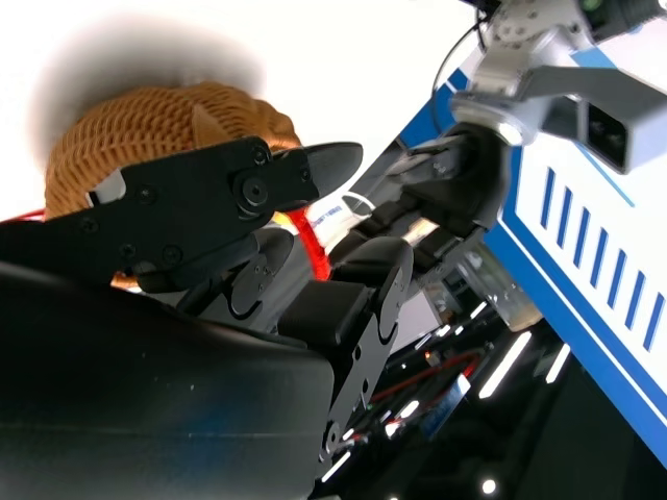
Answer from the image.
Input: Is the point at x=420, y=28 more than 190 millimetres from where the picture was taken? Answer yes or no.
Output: Yes
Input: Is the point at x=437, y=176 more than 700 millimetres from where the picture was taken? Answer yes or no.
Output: No
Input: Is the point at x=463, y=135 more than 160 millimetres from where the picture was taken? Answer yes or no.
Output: Yes
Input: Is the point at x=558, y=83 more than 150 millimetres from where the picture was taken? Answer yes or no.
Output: Yes
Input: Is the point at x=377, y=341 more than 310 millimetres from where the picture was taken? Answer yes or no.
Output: No
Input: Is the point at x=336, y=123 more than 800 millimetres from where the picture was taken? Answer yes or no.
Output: No
